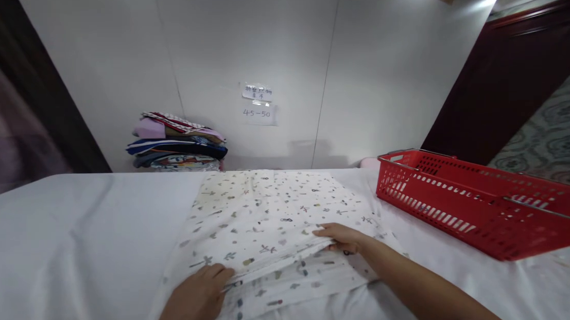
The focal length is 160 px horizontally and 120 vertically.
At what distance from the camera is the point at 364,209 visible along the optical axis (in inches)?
22.22

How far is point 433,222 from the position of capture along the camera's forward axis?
1.628ft

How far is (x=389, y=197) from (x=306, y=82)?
1193mm

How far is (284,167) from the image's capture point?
155.6 cm

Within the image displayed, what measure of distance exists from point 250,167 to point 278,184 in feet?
2.50

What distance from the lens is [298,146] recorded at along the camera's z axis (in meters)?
1.49

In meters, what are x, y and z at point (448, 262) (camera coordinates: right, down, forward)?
(0.425, 0.356, 0.375)

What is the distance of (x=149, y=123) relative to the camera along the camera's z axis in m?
0.91

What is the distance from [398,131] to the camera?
1.62m

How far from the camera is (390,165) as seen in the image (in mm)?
552

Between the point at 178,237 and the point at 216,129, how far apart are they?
1027 millimetres

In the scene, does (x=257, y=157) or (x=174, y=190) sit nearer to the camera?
(x=174, y=190)

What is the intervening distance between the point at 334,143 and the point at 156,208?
141.6cm

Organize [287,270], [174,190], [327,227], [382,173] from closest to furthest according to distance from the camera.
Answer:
[287,270] < [327,227] < [382,173] < [174,190]

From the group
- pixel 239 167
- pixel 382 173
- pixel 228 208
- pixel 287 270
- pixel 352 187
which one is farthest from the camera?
pixel 239 167

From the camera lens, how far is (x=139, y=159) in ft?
3.07

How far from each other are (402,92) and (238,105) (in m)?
1.48

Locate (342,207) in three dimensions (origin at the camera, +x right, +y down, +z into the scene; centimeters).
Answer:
(21.8, 23.6, 57.9)

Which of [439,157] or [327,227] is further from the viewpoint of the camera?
[439,157]

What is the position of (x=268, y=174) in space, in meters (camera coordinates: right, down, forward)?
(-0.081, 0.097, 0.806)

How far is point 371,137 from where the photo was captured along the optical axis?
1.57m

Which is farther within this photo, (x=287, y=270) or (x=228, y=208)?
(x=228, y=208)

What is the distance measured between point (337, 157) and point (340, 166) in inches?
5.42
